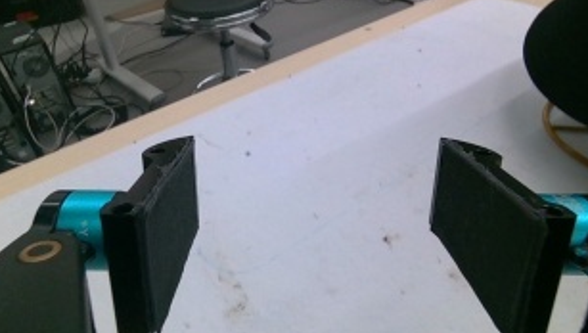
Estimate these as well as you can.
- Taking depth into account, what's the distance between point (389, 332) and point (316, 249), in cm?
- around 7.5 centimetres
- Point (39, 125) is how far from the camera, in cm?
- around 145.2 centimetres
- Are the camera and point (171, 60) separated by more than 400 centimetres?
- no
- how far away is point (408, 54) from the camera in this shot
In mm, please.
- around 530 millimetres
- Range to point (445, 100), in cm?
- around 45.0 centimetres
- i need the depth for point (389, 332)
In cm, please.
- around 26.2 centimetres
